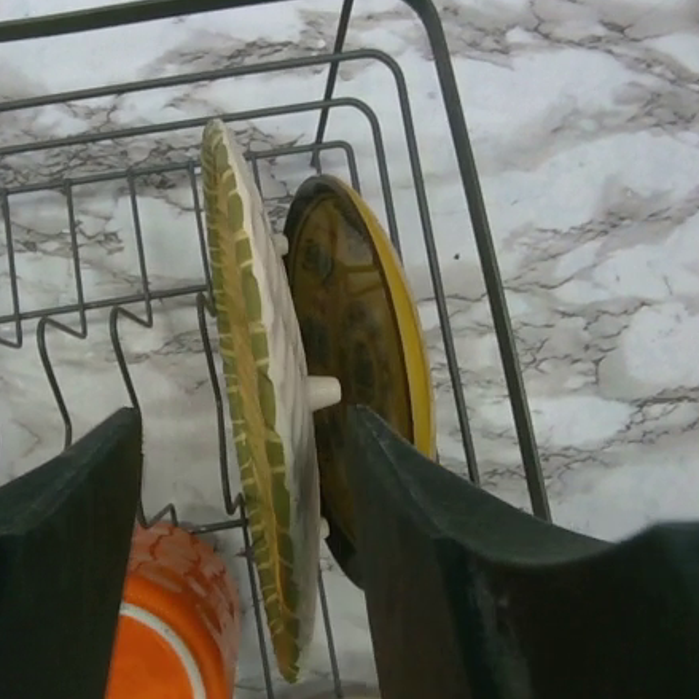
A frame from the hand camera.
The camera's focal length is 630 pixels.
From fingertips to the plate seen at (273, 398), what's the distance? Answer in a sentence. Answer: The separation between the fingertips and the plate seen at (273, 398) measures 0.024 m.
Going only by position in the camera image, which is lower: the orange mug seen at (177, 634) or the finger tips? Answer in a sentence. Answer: The orange mug seen at (177, 634) is lower in the camera image.
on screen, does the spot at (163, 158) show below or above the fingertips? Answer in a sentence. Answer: In the image, the spot at (163, 158) is above the fingertips.
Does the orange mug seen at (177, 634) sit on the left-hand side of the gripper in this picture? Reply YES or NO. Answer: YES
